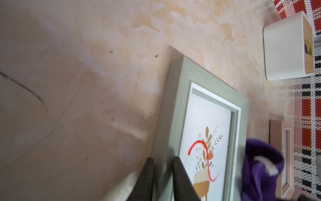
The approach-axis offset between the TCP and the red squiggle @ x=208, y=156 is 28mm.
